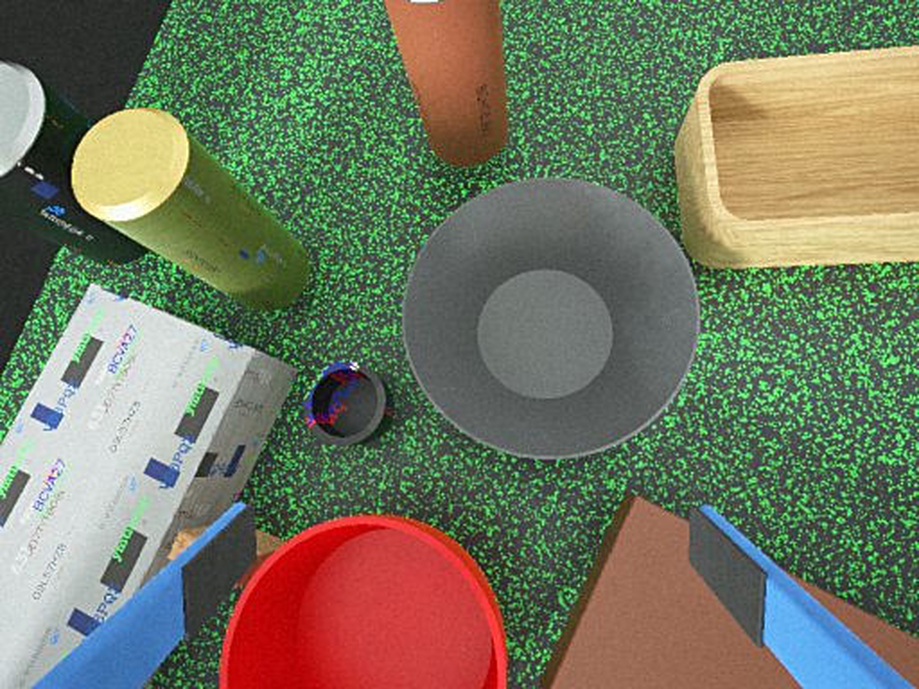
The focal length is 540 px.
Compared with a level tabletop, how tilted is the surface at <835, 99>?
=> ~90 degrees.
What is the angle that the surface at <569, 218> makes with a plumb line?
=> ~37 degrees.
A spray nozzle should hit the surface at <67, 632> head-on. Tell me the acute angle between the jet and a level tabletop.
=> ~90 degrees.
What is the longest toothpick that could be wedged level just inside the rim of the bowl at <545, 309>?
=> ~144 millimetres.
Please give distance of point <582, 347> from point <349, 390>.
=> ~139 millimetres.
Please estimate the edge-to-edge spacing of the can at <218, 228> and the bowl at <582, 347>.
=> ~78 millimetres.
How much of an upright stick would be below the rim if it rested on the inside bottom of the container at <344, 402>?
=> ~23 millimetres.
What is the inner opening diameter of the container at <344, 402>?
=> ~38 millimetres.
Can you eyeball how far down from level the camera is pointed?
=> ~74 degrees.
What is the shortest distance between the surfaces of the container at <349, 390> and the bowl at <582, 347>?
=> ~29 millimetres.
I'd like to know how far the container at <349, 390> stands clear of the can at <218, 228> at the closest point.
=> ~58 millimetres.
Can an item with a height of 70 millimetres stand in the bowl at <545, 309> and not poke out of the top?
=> No.
